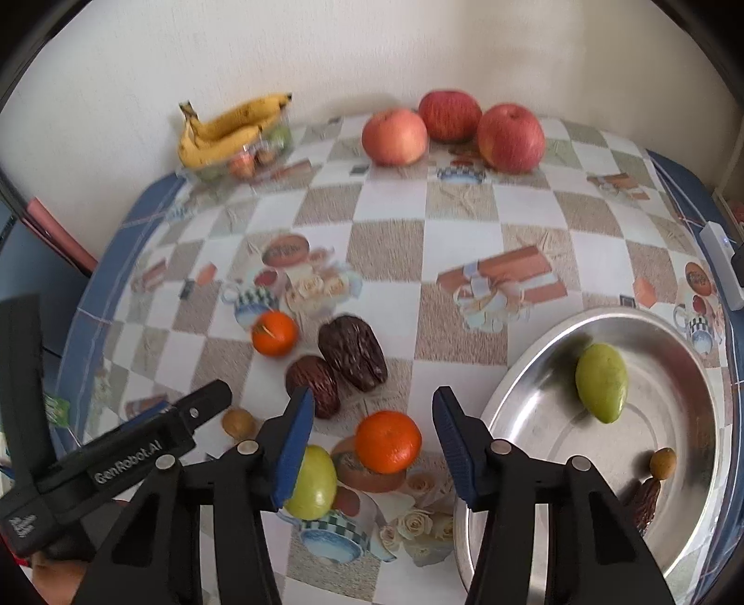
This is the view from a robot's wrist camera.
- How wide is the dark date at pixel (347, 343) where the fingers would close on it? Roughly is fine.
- ~4 cm.
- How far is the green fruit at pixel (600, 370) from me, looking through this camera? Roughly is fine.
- ~13 cm.
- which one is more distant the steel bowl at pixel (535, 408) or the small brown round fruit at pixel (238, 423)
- The small brown round fruit.
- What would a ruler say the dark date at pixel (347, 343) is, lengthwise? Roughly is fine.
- ~5 cm.
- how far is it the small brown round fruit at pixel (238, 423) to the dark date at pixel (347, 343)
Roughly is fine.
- ~10 cm.
